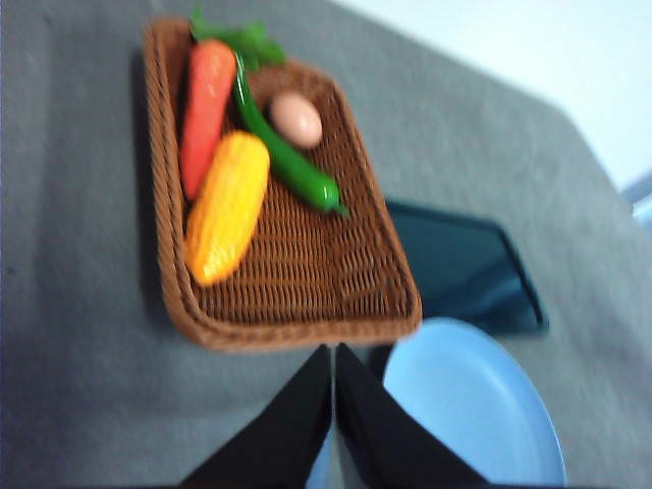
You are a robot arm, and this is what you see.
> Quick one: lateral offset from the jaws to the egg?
Left by 3.8 centimetres
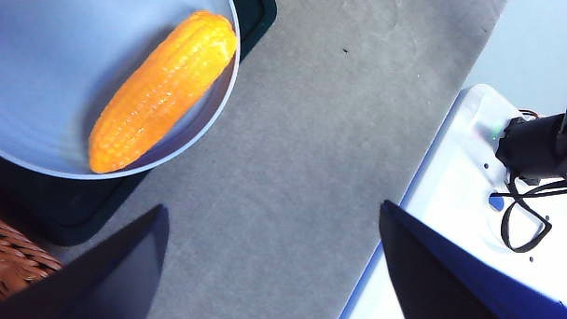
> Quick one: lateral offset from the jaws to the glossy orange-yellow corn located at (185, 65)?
Left by 6.6 centimetres
